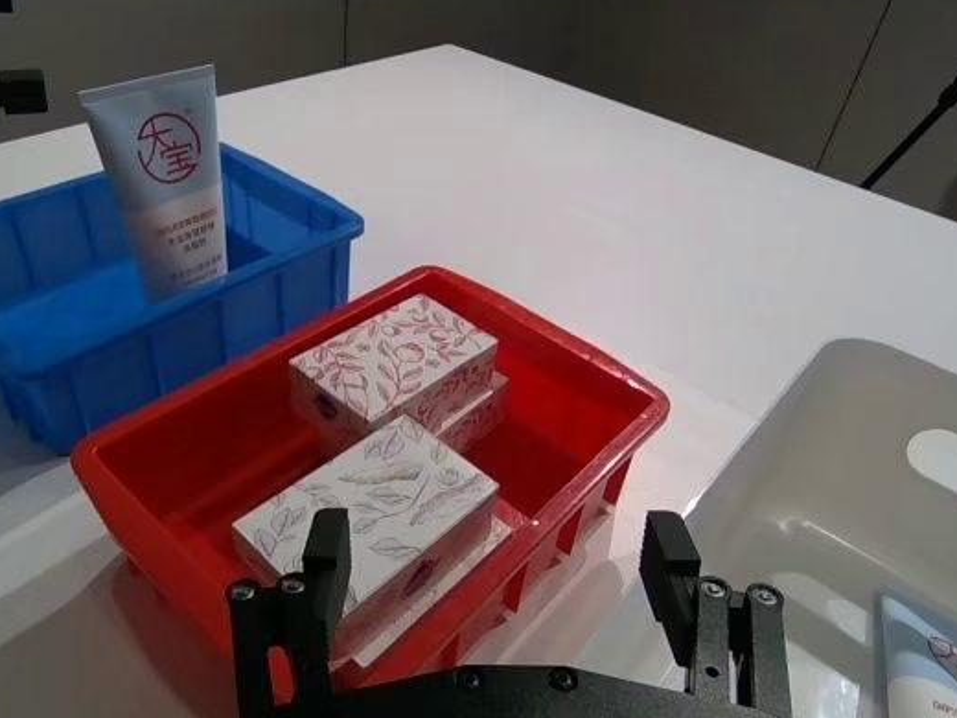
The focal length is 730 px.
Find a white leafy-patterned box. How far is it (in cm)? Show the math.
Position in the image: (418, 501)
Endpoints: (320, 468), (427, 587)
Size in the image = sqrt((427 - 320)^2 + (587 - 468)^2) = 160 px
True size: about 7.3 cm
Distance = focal length * true size / size in the image = 730 * 7.3 / 160 = 33.3 cm
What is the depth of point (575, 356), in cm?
41.4
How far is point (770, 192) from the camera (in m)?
0.776
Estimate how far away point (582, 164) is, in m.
0.785
